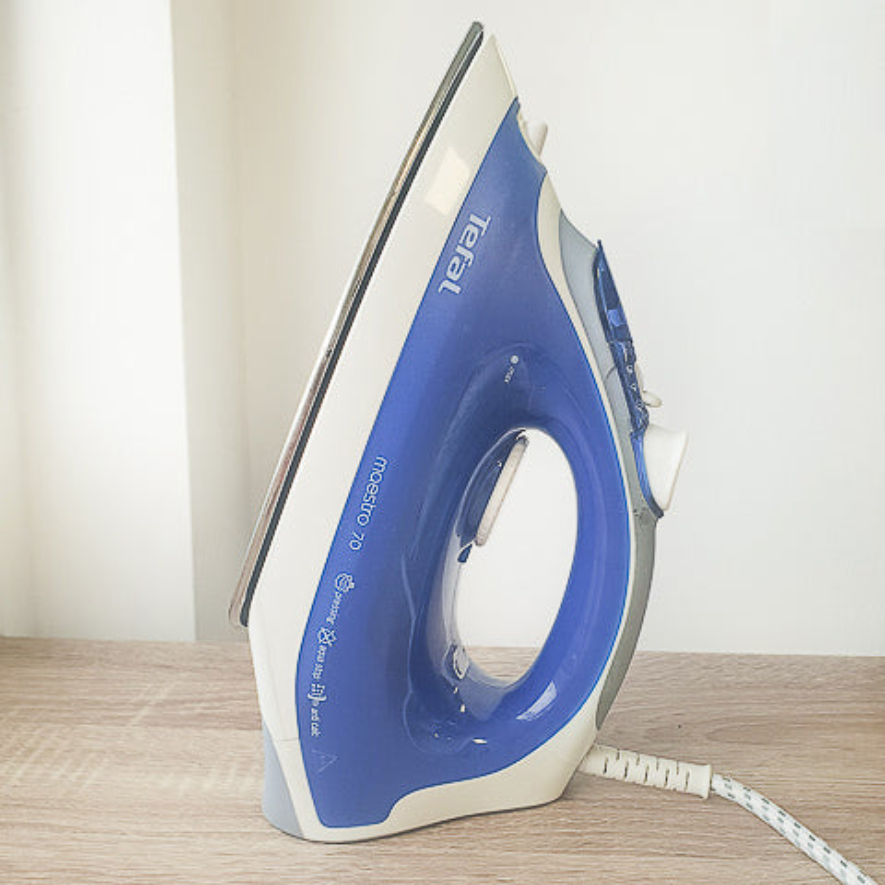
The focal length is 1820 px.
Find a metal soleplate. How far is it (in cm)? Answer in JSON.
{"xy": [345, 327], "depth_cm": 62.7}
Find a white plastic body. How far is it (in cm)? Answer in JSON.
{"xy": [343, 461], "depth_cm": 63.3}
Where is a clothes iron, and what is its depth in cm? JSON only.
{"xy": [436, 495], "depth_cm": 65.3}
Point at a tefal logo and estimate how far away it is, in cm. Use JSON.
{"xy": [463, 253], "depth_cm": 63.0}
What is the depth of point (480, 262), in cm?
63.4
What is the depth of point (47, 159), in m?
0.857
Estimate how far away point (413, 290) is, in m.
0.627
